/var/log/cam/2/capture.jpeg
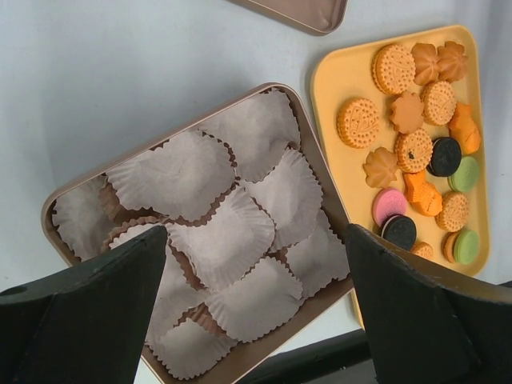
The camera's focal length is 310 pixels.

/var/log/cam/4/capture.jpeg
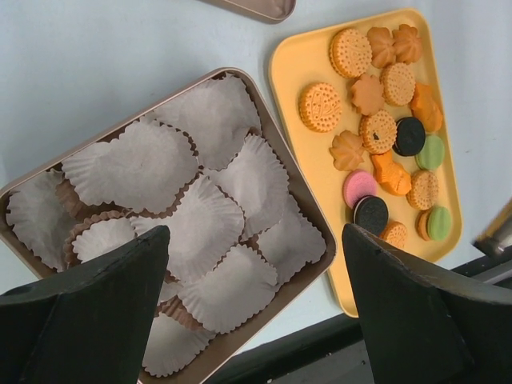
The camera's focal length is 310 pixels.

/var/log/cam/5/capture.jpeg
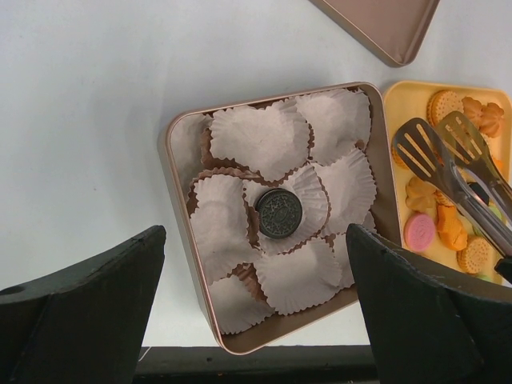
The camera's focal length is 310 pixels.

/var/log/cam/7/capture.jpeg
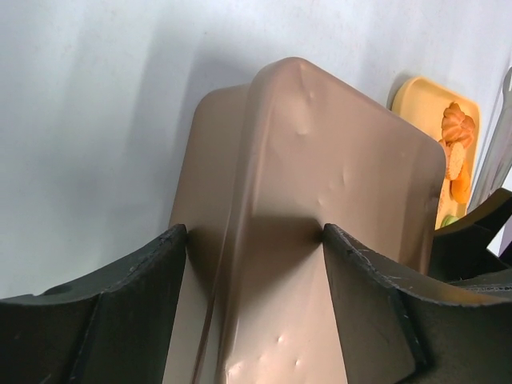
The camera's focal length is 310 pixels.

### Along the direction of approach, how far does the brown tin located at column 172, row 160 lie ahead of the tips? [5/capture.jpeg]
Roughly 6.4 cm.

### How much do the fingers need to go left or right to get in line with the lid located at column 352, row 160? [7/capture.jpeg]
That's 4.7 cm to the right.

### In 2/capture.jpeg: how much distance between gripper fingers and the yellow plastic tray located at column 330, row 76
It's 20.1 cm.

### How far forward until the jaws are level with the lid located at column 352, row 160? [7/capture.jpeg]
Approx. 2.6 cm.

